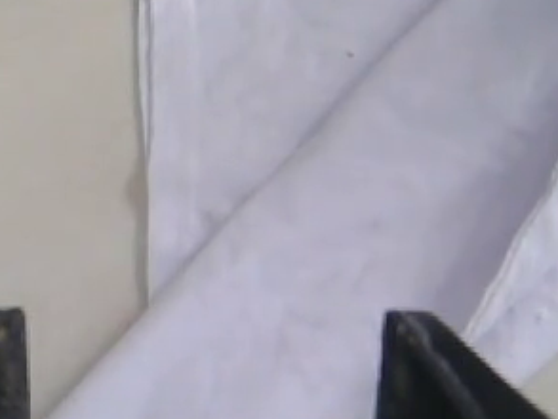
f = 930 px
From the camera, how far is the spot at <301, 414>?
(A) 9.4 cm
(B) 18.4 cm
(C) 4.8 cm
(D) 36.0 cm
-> (D) 36.0 cm
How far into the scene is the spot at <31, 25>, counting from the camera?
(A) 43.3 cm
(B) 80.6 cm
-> (A) 43.3 cm
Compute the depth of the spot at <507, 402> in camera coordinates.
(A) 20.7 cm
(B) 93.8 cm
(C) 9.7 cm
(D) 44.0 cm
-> (C) 9.7 cm
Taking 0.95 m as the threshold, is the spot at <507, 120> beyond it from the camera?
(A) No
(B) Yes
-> (A) No
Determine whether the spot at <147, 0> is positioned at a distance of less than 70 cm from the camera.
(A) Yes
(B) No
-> (A) Yes
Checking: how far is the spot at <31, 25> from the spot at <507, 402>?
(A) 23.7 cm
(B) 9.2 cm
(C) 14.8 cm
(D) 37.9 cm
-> (D) 37.9 cm
